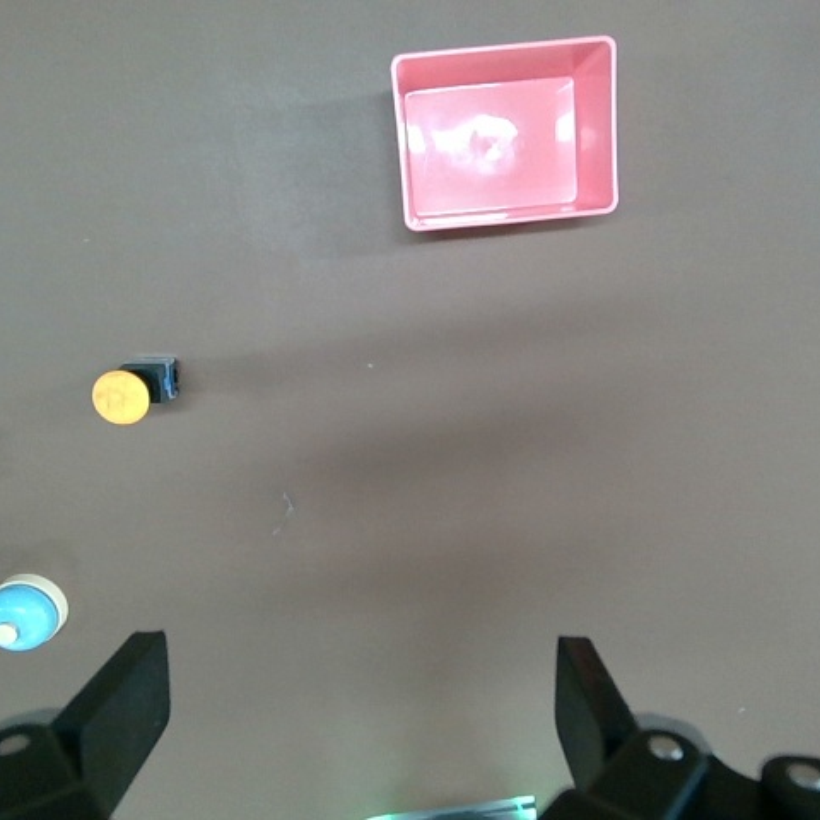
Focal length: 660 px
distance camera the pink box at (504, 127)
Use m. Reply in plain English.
From the viewpoint of this photo, the pink box at (504, 127) is 0.492 meters away.
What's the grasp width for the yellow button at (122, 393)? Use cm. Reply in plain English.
The real-world width of the yellow button at (122, 393) is close to 3.9 centimeters.
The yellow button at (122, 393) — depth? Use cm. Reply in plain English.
The distance from the camera to the yellow button at (122, 393) is 46.1 centimeters.
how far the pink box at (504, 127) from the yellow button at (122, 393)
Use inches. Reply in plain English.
As the crow flies, the pink box at (504, 127) to the yellow button at (122, 393) is 13.4 inches.
